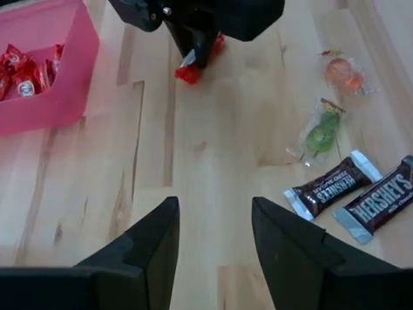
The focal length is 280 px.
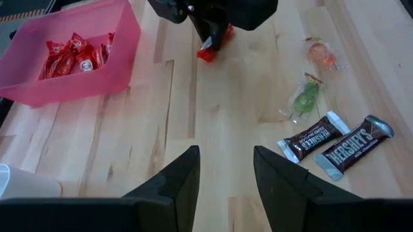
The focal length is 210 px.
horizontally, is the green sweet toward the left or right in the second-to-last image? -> right
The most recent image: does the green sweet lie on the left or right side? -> right
